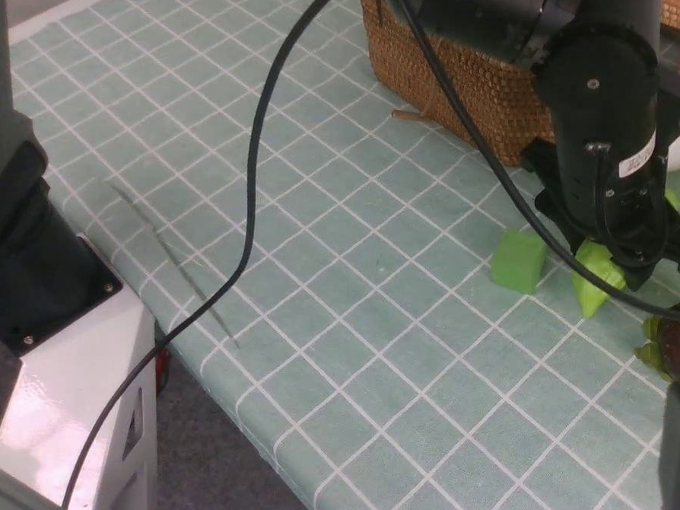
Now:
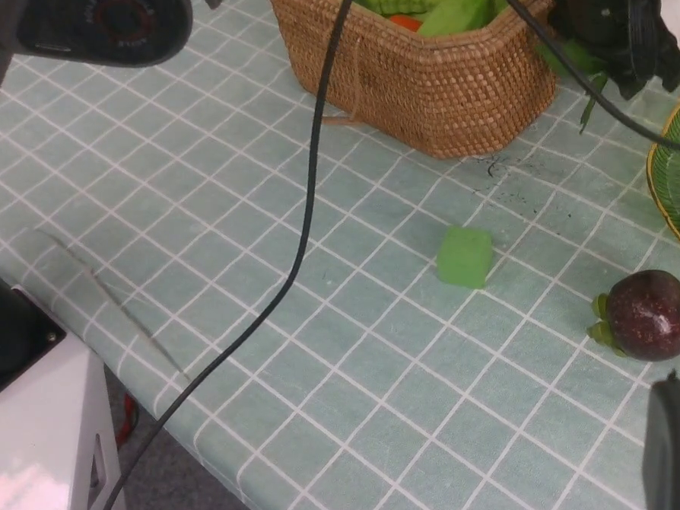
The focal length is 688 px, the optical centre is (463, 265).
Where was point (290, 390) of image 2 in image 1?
[334, 369]
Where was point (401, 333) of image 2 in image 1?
[448, 328]
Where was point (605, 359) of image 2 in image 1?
[650, 382]
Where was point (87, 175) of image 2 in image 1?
[158, 136]
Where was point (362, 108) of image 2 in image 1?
[434, 106]
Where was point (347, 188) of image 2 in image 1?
[409, 180]
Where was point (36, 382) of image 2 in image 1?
[89, 330]
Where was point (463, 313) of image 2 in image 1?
[511, 316]
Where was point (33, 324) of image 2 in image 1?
[93, 273]
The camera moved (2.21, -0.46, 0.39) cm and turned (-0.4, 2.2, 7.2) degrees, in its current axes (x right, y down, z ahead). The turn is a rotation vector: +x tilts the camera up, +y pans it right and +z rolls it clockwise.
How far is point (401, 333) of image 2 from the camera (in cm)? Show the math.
In image 1: (448, 328)
Lens distortion: small
Corrected for the turn = (448, 328) rotated by (0.4, -2.2, -7.2) degrees = (429, 326)
Shift in x = 429 - 401 = 28 px
Pixels from centre = 429 - 463 = -34 px
Depth = (focal length * move right - pixels from centre * move ahead) / shift = (688 * 2.21 - (-34) * 0.39) / 28 = (1520.48 - (-13.26)) / 28 = 1533.74 / 28 = 54.8 cm
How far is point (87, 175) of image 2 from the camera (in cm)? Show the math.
In image 1: (158, 136)
Lens distortion: small
Corrected for the turn = (158, 136) rotated by (0.4, -2.2, -7.2) degrees = (111, 170)
Shift in x = 111 - 87 = 24 px
Pixels from centre = 111 - 463 = -352 px
Depth = (focal length * move right - pixels from centre * move ahead) / shift = (688 * 2.21 - (-352) * 0.39) / 24 = (1520.48 - (-137.28)) / 24 = 1657.76 / 24 = 69.1 cm
